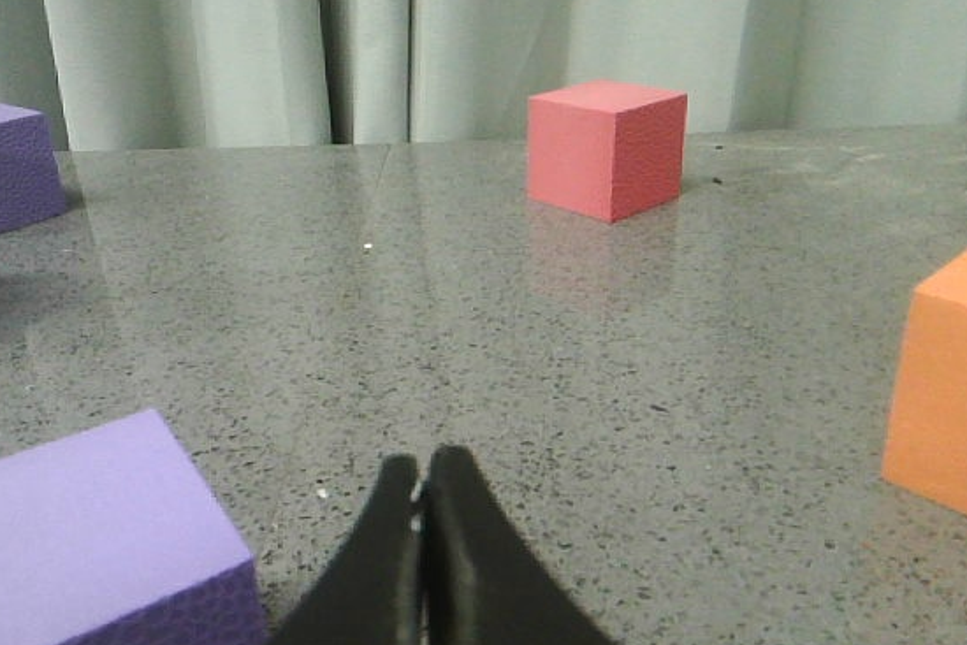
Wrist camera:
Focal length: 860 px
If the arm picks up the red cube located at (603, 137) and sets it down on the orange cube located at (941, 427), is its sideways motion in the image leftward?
No
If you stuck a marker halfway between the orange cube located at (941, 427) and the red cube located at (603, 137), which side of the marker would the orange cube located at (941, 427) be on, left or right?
Right
